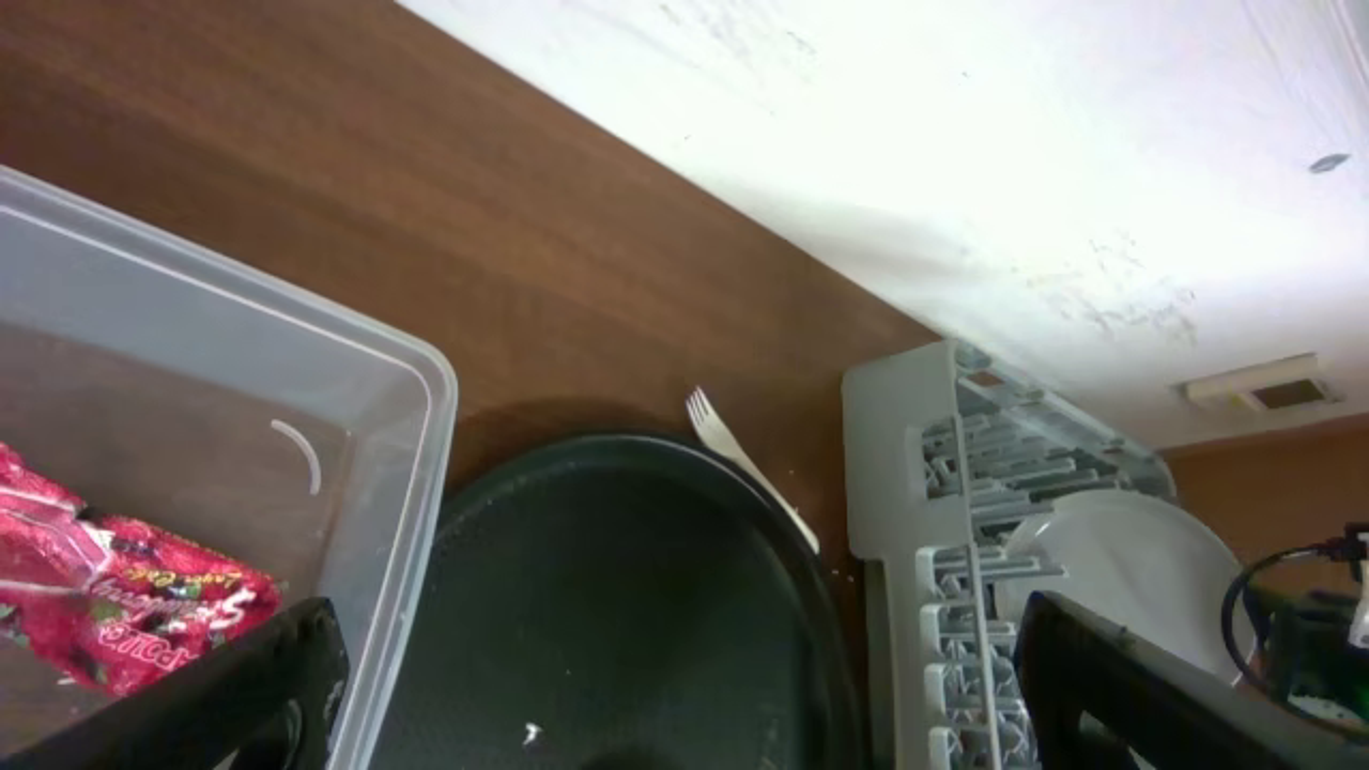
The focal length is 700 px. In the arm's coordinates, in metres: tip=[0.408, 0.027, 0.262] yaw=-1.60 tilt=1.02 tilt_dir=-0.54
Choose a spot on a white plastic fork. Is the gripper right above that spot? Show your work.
White plastic fork: at (711, 428)
Spot straight below the gripper: (283, 650)
Error right in the picture ≈ 0.243 m
Error up in the picture ≈ 0.153 m
Picture right, in the arm's axes = (cos(yaw), sin(yaw)) = (cos(-1.60), sin(-1.60)) = (-0.029, -1.000)
Picture up, in the arm's axes = (-sin(yaw), cos(yaw)) = (1.000, -0.029)
Move = error right × picture right + error up × picture up = 0.243 × (-0.029, -1.000) + 0.153 × (1.000, -0.029) = (0.146, -0.247) m
Goal = tip + move = (0.408, 0.027) + (0.146, -0.247) = (0.554, -0.220) m
Distance to move = √(0.146² + (-0.247)²) = 0.287 m
Lined up (within 0.02 m)? 0.287 ≥ 0.02, so no
